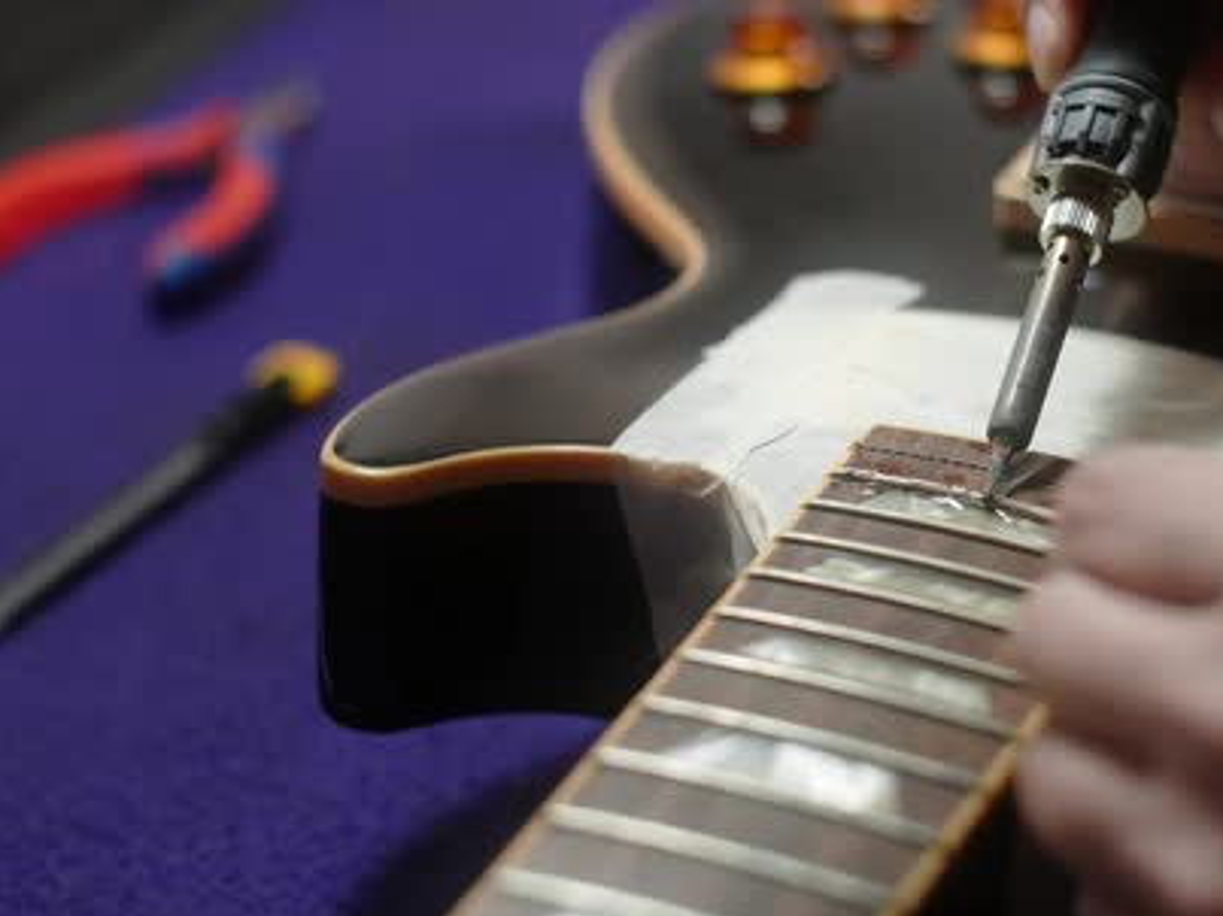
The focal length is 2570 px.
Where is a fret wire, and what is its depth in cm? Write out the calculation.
Position in the image: (723, 856)
Opposite edges: (553, 811), (887, 899)
Apparent size = sqrt((887 - 553)^2 + (899 - 811)^2) = 345 px
Physical size ≈ 5.4 cm
Depth = focal length * physical size / apparent size = 2570 * 5.4 / 345 = 40.2 cm
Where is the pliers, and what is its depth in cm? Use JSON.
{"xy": [135, 174], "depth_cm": 80.9}
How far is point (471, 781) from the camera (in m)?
0.577
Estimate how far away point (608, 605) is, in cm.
50.4
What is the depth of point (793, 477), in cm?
48.5
